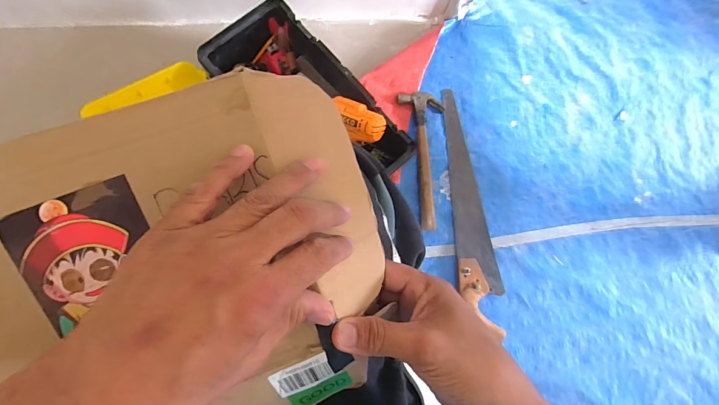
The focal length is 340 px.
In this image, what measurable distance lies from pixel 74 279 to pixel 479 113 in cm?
79.5

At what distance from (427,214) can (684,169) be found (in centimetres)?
64.8

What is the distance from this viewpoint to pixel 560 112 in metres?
0.82

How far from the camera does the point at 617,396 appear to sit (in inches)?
28.91

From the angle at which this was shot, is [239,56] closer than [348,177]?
No

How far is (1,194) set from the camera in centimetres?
20.0

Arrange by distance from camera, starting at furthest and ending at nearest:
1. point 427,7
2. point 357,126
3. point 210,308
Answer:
point 427,7 > point 357,126 > point 210,308

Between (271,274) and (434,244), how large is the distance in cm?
62.1

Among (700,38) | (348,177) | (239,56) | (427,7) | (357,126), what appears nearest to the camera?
(348,177)

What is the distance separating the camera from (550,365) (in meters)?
0.73

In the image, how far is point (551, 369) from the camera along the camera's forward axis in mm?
729

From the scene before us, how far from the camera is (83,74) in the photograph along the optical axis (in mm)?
847

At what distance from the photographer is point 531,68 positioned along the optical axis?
0.83 metres

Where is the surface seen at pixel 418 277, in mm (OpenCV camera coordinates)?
(48, 61, 279)

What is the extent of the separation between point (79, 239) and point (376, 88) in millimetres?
669

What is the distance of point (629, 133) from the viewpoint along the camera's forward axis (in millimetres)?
838

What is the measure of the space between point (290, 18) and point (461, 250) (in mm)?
585

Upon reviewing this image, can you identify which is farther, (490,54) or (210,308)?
(490,54)

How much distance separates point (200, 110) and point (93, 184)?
0.08 m

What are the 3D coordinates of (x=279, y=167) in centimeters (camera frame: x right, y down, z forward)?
(-5.3, -2.4, 22.9)

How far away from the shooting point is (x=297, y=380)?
10.15 inches

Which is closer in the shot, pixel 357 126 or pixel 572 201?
pixel 357 126

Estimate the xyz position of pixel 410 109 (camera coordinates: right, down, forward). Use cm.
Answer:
(11.5, -21.2, 77.7)
